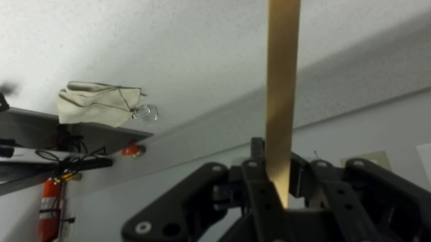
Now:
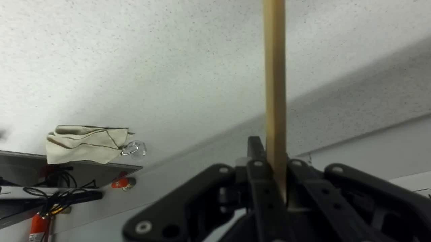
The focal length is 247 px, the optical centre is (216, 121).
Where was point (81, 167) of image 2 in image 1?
[91, 131]
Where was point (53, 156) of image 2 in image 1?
[64, 115]
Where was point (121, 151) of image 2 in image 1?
[133, 114]
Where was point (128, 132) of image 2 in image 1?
[140, 93]
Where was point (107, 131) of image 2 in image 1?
[120, 91]
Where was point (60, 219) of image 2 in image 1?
[71, 185]
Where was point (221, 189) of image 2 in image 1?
on the gripper
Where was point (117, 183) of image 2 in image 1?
[127, 150]
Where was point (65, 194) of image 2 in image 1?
[75, 160]
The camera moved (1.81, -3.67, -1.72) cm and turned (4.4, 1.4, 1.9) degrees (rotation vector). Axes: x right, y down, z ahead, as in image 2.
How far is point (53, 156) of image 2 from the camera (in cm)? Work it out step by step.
Same point in image 1: (64, 115)
Lens distortion: small
Corrected for the turn = (64, 115) rotated by (-4.4, -1.4, -1.9) degrees = (55, 139)
Disparity in y = 139 − 156 = -17 px
Pixels from centre = 139 − 121 = 18 px
Depth = (focal length × move down − pixels from centre × move ahead) ÷ disparity = (247 × (-3.67) − 18 × (-1.72)) ÷ (-17) = (-906.49 − (-30.96)) ÷ (-17) = -875.53 ÷ (-17) = 51.5 cm
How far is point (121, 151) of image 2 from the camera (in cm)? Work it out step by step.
Same point in image 1: (133, 114)
Lens distortion: small
Corrected for the turn = (133, 114) rotated by (-4.4, -1.4, -1.9) degrees = (126, 136)
Disparity in y = 136 − 151 = -15 px
Pixels from centre = 136 − 121 = 15 px
Depth = (focal length × move down − pixels from centre × move ahead) ÷ disparity = (247 × (-3.67) − 15 × (-1.72)) ÷ (-15) = (-906.49 − (-25.8)) ÷ (-15) = -880.69 ÷ (-15) = 58.7 cm
